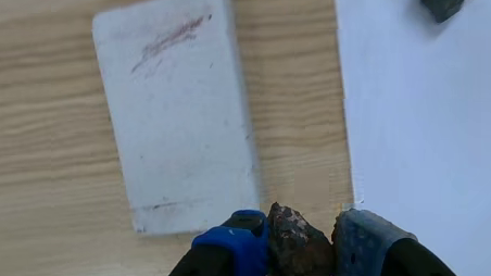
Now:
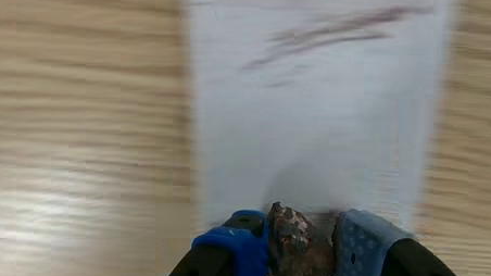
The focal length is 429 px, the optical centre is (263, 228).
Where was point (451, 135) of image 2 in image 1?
[261, 86]
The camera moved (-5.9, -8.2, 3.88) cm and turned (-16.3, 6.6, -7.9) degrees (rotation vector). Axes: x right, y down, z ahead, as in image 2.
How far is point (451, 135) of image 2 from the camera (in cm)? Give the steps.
In image 1: (261, 86)
Lens distortion: small
Without the rotation = (261, 86) rotated by (16.3, -6.6, 7.9) degrees = (239, -71)
Parallax in x = 239 - 451 = -212 px
Pixels from centre = 239 - 263 = -24 px
Depth = (focal length × move right - pixels from centre × move ahead) / parallax = (429 × (-5.9) - (-24) × 3.88) / (-212) = (-2531.1 - (-93.12)) / (-212) = -2437.98 / (-212) = 11.5 cm
